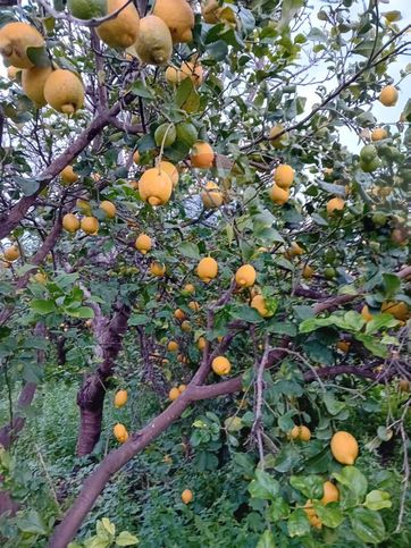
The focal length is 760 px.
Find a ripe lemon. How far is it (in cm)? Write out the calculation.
Position in the image: (153, 41)
Endpoints: (150, 15), (157, 64)
Apparent size = sqrt((157 - 150)^2 + (64 - 15)^2) = 49 px
True size ≈ 8.7 cm
Distance from the camera = focal length * true size / apparent size = 760 * 8.7 / 49 = 134.9 cm
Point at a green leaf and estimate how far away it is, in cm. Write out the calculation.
Position in the image: (351, 486)
Endpoints: (347, 466), (355, 505)
Apparent size = sqrt((355 - 347)^2 + (505 - 466)^2) = 40 px
True size ≈ 7.9 cm
Distance from the camera = focal length * true size / apparent size = 760 * 7.9 / 40 = 150.1 cm
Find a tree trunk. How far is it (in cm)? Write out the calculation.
Position in the image: (100, 377)
Endpoints: (81, 455), (117, 304)
Apparent size = sqrt((117 - 81)^2 + (455 - 304)^2) = 155 px
True size ≈ 83.5 cm
Distance from the camera = focal length * true size / apparent size = 760 * 83.5 / 155 = 409.4 cm
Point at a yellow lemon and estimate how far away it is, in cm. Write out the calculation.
Position in the image: (344, 447)
Endpoints: (340, 431), (350, 464)
Apparent size = sqrt((350 - 340)^2 + (464 - 431)^2) = 34 px
True size ≈ 8.1 cm
Distance from the camera = focal length * true size / apparent size = 760 * 8.1 / 34 = 181.1 cm
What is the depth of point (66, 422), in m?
5.346
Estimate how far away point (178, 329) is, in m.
3.035
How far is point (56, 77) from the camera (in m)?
1.427
